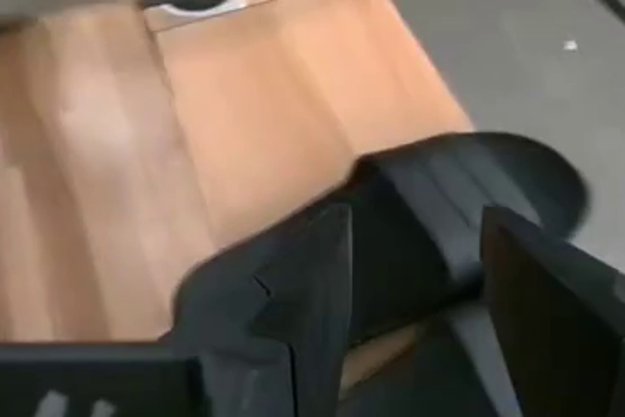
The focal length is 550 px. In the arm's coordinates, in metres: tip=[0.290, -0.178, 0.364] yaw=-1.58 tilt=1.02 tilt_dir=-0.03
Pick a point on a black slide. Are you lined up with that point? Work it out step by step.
Black slide: pixel (471, 194)
Going straight down, the gripper lands: below the image
Gap right in the image ~ 0.054 m
Gap up in the image ~ 0.114 m
Image right, in the arm's axes = (cos(yaw), sin(yaw)) = (cos(-1.58), sin(-1.58)) = (-0.009, -1.000)
Image up, in the arm's axes = (-sin(yaw), cos(yaw)) = (1.000, -0.009)
Move = gap right * image right + gap up * image up = 0.054 * (-0.009, -1.000) + 0.114 * (1.000, -0.009) = (0.114, -0.055) m
Target = tip + move = (0.290, -0.178) + (0.114, -0.055) = (0.404, -0.233) m
Length of the move = sqrt(0.114**2 + (-0.055)**2) = 0.127 m
Lined up (within 0.02 m)? 0.127 >= 0.02, so no
